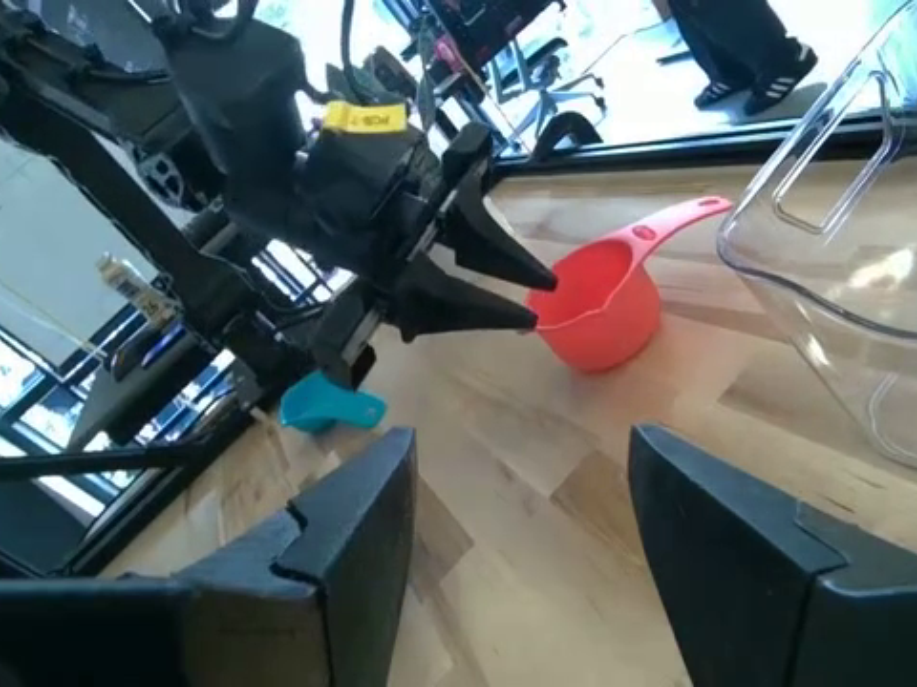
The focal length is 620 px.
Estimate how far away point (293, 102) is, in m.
0.322
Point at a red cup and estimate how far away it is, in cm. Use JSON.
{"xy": [598, 313], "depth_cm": 34.7}
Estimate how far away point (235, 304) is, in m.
0.678
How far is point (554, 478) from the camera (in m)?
0.341
